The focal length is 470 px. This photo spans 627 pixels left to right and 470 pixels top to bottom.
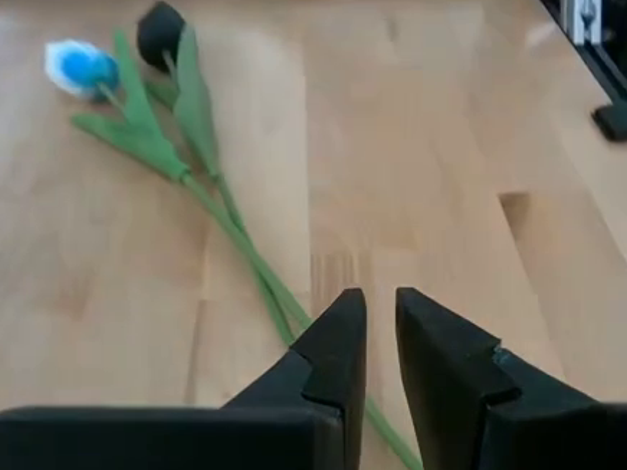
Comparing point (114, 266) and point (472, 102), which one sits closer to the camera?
point (114, 266)

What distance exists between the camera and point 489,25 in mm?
334

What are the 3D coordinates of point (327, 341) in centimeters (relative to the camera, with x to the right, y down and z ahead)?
(0.2, 1.8, 7.7)

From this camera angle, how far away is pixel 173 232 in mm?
220

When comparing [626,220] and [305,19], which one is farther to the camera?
[305,19]

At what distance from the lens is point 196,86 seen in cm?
26.4

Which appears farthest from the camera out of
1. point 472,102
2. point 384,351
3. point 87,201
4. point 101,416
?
point 472,102

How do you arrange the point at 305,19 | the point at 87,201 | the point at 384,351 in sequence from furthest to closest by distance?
the point at 305,19, the point at 87,201, the point at 384,351

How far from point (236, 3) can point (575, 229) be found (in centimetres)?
29.7

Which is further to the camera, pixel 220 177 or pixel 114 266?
pixel 220 177

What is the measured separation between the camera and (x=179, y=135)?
254 mm

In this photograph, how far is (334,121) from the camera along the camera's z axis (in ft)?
0.880

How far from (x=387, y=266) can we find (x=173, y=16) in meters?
0.208

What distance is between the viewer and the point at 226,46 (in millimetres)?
324

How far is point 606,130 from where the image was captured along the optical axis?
0.832ft

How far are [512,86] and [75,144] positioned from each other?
26.1 centimetres

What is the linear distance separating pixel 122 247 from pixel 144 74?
12.7cm

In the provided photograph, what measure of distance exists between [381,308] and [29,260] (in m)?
0.157

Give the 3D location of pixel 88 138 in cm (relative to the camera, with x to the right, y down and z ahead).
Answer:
(-12.6, -5.4, 26.5)

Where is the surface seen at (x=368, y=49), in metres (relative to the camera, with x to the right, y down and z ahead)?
(0.038, -0.127, 0.316)

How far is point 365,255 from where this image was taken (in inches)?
8.15

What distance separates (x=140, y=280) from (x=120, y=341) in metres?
0.028

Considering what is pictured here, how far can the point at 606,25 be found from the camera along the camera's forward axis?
424mm
